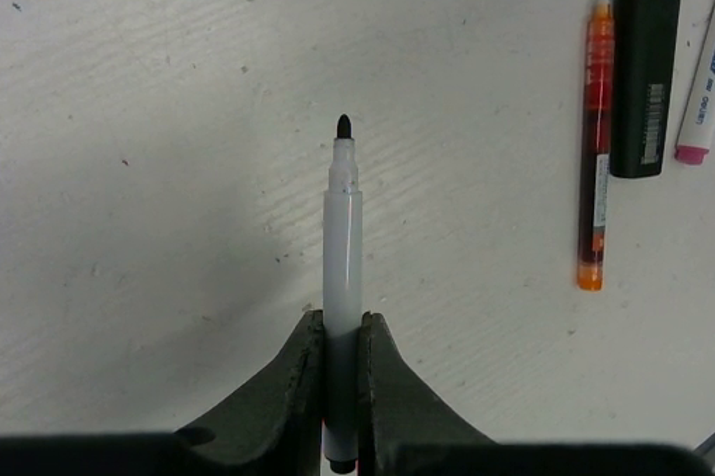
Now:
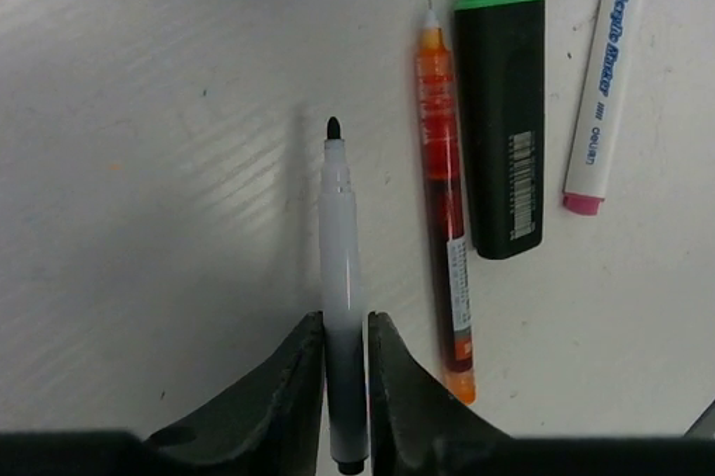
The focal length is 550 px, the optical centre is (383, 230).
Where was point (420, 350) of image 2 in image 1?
[563, 243]
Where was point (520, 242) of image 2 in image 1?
[646, 167]
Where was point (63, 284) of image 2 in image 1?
[368, 125]
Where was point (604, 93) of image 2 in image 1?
[714, 72]
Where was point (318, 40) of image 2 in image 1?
[531, 1]
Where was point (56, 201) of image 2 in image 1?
[376, 71]
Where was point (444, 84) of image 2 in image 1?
[607, 41]
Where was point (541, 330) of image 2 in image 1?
[650, 255]
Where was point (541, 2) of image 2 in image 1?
out of view
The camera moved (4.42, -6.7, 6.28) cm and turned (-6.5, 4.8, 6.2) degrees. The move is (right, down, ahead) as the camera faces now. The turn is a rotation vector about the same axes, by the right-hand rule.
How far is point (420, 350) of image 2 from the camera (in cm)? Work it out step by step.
In image 1: (563, 243)
Lens distortion: small
With the camera's turn undone = (563, 243) rotated by (6.5, -4.8, -6.2) degrees = (511, 164)
Disparity in y = 164 - 350 = -186 px
Pixels from centre = 164 - 230 = -66 px
Depth = (focal length · move down - pixels from centre · move ahead) / disparity = (550 · (-6.7) - (-66) · 6.28) / (-186) = (-3685 - (-414.48)) / (-186) = -3270.52 / (-186) = 17.6 cm
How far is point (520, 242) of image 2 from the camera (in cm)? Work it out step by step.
In image 1: (646, 167)
Lens distortion: small
With the camera's turn undone = (646, 167) rotated by (6.5, -4.8, -6.2) degrees = (585, 81)
Disparity in y = 81 - 242 = -161 px
Pixels from centre = 81 - 230 = -149 px
Depth = (focal length · move down - pixels from centre · move ahead) / disparity = (550 · (-6.7) - (-149) · 6.28) / (-161) = (-3685 - (-935.72)) / (-161) = -2749.28 / (-161) = 17.1 cm
